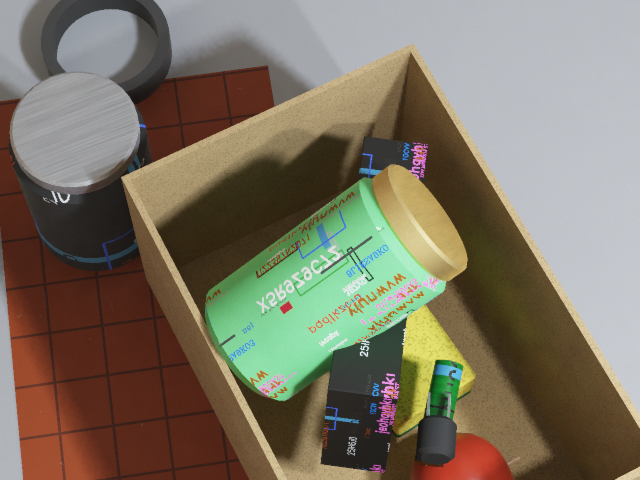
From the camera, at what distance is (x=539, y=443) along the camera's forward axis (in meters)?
1.14

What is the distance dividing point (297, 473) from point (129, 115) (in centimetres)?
26.1

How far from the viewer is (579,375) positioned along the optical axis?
40.65 inches

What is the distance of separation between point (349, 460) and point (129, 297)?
229 mm

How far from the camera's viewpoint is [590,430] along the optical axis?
1.06 metres

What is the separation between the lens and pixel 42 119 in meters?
1.07

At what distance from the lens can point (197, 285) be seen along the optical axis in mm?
1179

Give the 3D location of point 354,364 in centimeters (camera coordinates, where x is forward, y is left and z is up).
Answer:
(97.0, -2.0, -7.1)

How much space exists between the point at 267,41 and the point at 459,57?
0.464 feet

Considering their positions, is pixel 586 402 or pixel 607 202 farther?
pixel 607 202

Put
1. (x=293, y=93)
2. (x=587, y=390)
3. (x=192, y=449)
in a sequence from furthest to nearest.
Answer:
(x=293, y=93) > (x=192, y=449) > (x=587, y=390)

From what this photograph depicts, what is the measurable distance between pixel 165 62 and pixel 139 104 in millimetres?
36

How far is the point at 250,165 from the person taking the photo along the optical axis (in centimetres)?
109.3

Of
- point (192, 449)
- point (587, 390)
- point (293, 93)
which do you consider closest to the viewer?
point (587, 390)

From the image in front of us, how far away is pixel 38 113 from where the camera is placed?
107.4 cm

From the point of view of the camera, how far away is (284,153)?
110.2 cm

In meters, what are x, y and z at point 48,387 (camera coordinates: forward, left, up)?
(1.154, 0.183, -0.100)

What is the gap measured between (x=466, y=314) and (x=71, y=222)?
277 mm

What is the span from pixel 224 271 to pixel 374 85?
0.617 ft

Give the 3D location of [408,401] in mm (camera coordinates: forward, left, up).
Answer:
(1113, -58, -105)

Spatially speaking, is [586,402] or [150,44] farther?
[150,44]

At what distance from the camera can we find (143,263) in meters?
1.15
